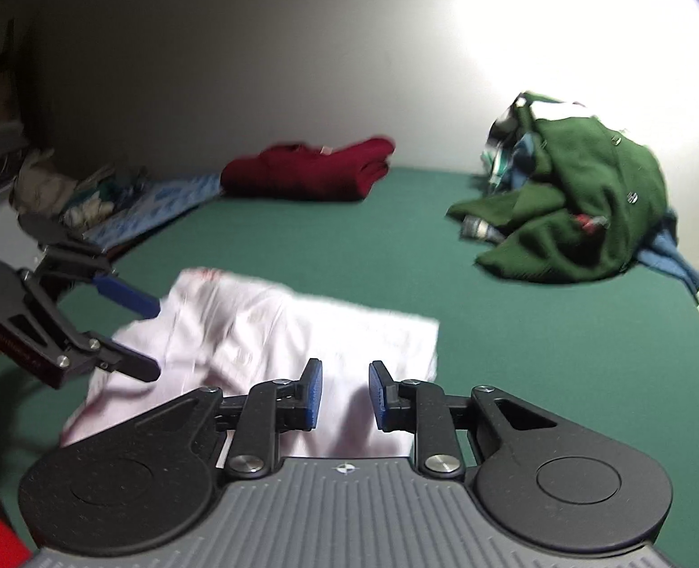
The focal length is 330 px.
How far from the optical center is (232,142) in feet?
2.577

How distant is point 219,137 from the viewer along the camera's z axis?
2.602 feet

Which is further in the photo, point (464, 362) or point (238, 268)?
point (238, 268)

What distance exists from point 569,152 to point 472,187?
213 mm

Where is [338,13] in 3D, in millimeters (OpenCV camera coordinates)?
(-20, -546, 513)

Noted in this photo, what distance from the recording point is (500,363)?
0.226 metres

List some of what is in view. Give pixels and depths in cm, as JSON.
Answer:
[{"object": "red garment", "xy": [308, 172], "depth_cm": 50.5}, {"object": "shirt", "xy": [268, 343], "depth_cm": 18.6}, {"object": "green clothes", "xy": [573, 200], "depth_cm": 30.7}]

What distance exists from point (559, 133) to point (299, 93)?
53.9 centimetres

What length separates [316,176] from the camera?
19.66 inches

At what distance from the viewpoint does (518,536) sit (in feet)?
0.108

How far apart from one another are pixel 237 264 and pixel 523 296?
309mm

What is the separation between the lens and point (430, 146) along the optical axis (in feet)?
2.016

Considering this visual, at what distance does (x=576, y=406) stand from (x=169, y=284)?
0.414m

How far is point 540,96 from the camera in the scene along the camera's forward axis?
1.229 ft

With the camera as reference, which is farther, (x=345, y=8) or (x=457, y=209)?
(x=345, y=8)

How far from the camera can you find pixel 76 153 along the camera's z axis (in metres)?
1.099

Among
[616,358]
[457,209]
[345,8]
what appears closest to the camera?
[616,358]

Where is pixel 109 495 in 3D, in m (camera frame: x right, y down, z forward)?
(-0.041, 0.036, 0.037)
